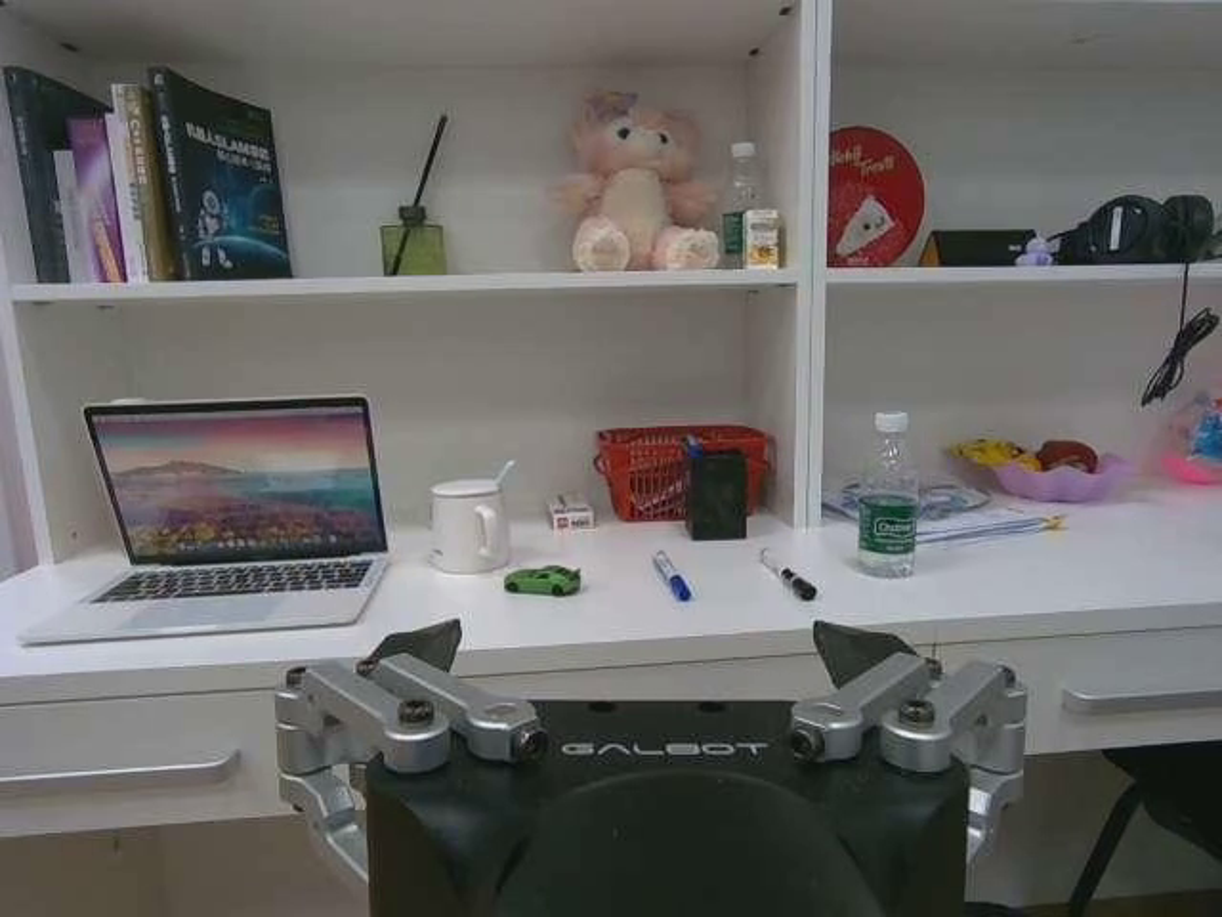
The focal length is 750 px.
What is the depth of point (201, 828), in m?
1.260
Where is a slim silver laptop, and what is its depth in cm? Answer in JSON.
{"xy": [243, 501], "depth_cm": 85.1}
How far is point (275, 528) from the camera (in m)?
0.870
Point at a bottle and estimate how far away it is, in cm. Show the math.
Location: (888, 501)
Opposite edges: (888, 413), (888, 575)
Apparent span = 575 − 413 = 162 px
Actual span ≈ 17.4 cm
Depth = focal length × actual span ÷ apparent span = 750 × 17.4 ÷ 162 = 80.6 cm
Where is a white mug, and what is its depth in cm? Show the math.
Location: (468, 507)
Opposite edges: (469, 480), (469, 572)
Apparent span = 572 − 480 = 92 px
Actual span ≈ 10.5 cm
Depth = focal length × actual span ÷ apparent span = 750 × 10.5 ÷ 92 = 85.6 cm
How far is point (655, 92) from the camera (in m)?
1.119
